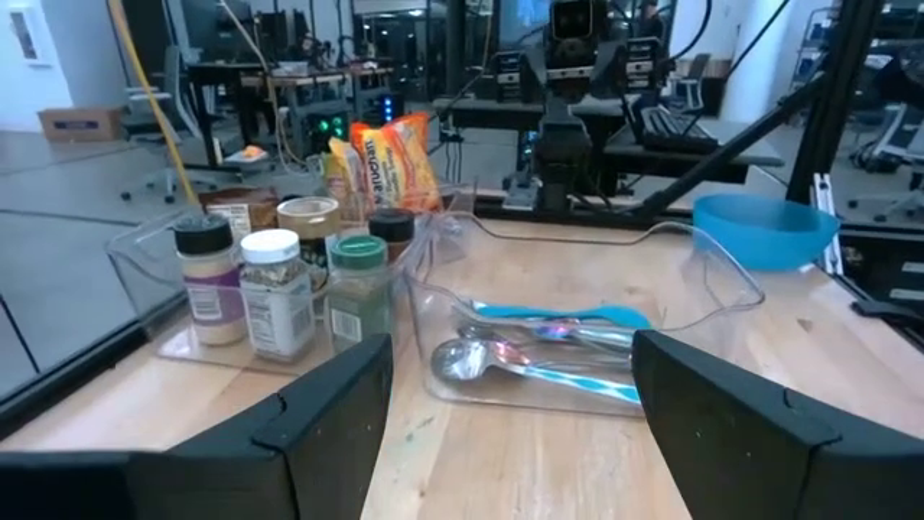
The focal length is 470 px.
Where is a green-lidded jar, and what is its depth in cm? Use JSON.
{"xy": [357, 291], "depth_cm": 36.3}
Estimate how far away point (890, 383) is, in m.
0.39
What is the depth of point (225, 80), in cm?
390.9
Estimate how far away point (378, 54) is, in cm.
472.3
